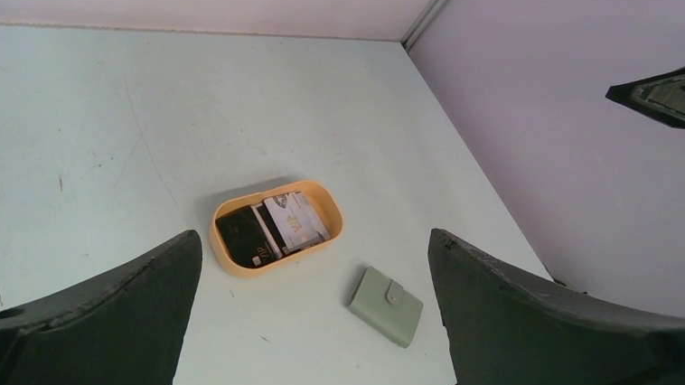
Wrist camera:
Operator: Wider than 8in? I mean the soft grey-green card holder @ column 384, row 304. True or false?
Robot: false
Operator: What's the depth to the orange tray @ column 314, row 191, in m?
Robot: roughly 0.601m
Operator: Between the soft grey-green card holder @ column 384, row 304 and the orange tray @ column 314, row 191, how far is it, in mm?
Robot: roughly 196mm
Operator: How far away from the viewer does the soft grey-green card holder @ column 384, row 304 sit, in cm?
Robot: roughly 56.3cm
